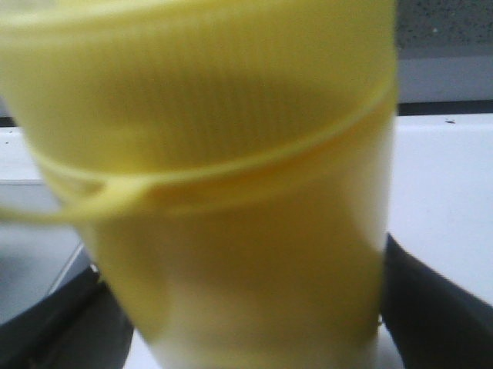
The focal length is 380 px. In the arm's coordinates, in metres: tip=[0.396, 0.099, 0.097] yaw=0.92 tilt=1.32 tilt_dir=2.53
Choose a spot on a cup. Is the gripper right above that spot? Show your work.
Cup: at (209, 136)
Going straight down, the gripper lands at: (253, 279)
Error right in the picture ≈ -0.010 m
Error up in the picture ≈ 0.039 m
Picture right, in the arm's axes = (cos(yaw), sin(yaw)) = (cos(0.92), sin(0.92)) = (0.606, 0.796)
Picture up, in the arm's axes = (-sin(yaw), cos(yaw)) = (-0.796, 0.606)
Move = error right · picture right + error up · picture up = -0.010 · (0.606, 0.796) + 0.039 · (-0.796, 0.606) = (-0.037, 0.016) m
Target = tip + move = (0.396, 0.099) + (-0.037, 0.016) = (0.359, 0.115) m
Distance to move = √((-0.037)² + 0.016²) = 0.040 m
Lined up (within 0.02 m)? 0.040 ≥ 0.02, so no
